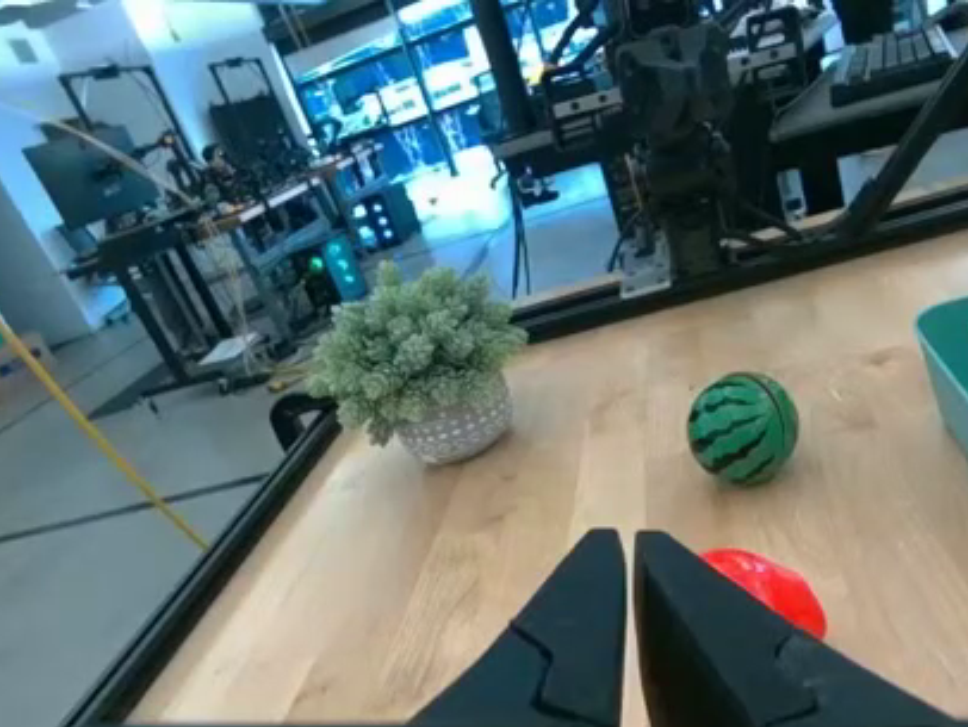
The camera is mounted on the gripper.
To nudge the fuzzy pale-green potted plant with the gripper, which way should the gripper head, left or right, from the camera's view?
left

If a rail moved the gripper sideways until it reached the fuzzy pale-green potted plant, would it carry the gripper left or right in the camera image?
left

